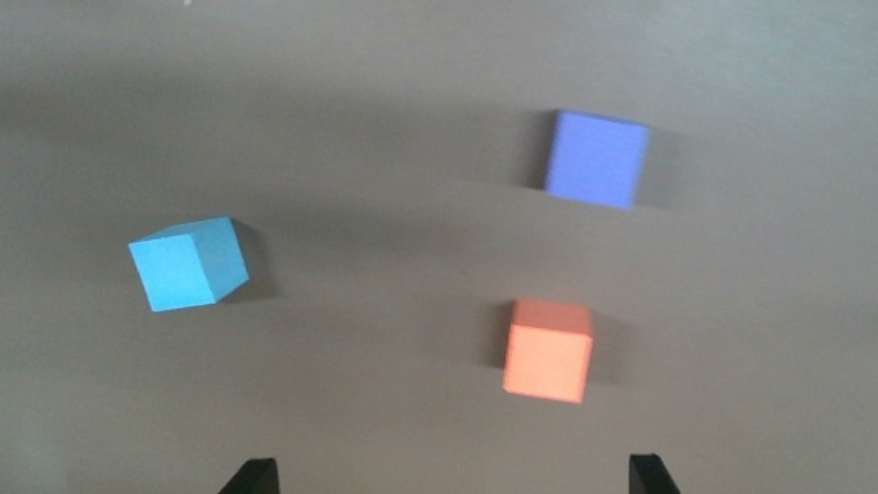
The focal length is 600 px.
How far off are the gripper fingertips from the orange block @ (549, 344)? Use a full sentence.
From the end effector fingertips to the orange block @ (549, 344) it is 316 mm.

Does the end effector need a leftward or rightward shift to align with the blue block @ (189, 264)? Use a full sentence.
To center on the blue block @ (189, 264), the arm must translate left.

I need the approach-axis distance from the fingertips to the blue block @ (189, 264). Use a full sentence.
Along the tool axis, the blue block @ (189, 264) sits beyond the tool tip by 322 mm.

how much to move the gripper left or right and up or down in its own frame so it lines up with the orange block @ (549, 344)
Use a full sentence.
To center the orange block @ (549, 344) on the tool axis, the gripper moves 58 mm right and 51 mm down.

